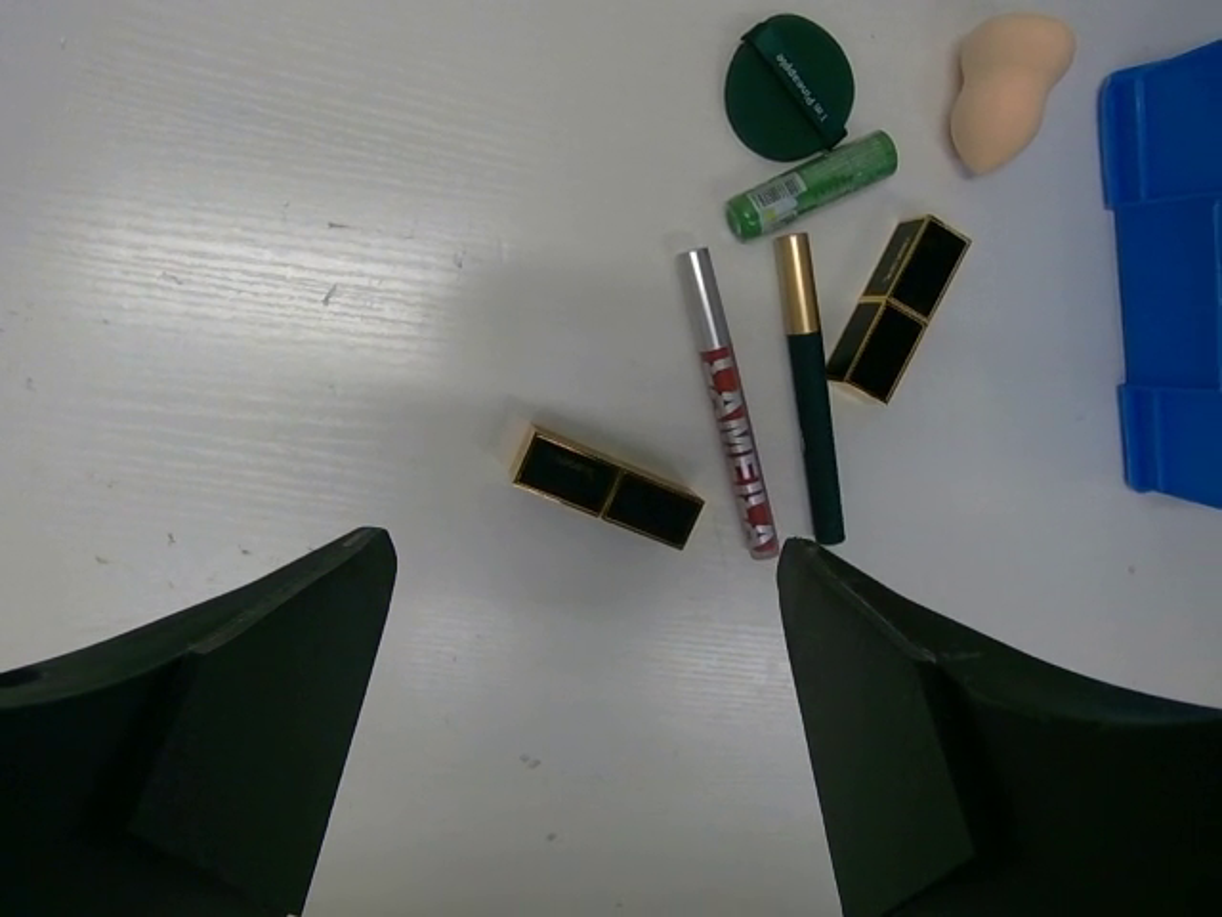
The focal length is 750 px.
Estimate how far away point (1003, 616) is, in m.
0.36
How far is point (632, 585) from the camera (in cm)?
32.1
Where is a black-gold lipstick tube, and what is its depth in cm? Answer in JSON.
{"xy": [795, 268], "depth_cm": 29.6}
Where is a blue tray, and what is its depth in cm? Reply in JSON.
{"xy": [1159, 109], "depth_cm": 29.2}
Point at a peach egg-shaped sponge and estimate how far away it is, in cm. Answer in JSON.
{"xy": [1020, 52], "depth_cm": 27.5}
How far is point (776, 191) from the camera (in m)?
0.28
